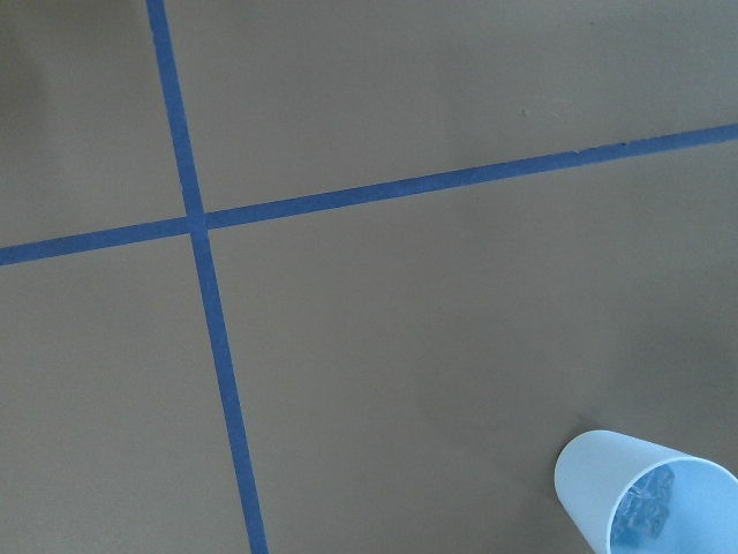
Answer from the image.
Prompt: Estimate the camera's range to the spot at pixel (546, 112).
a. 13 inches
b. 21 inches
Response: a

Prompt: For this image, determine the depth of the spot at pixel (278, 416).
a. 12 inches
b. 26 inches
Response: a

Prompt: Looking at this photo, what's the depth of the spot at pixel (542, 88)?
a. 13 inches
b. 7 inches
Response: a

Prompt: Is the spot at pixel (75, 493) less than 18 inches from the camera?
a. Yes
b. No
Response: a

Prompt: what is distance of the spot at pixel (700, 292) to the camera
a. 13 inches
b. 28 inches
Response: a

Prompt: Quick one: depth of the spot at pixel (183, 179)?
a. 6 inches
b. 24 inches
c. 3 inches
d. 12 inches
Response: d

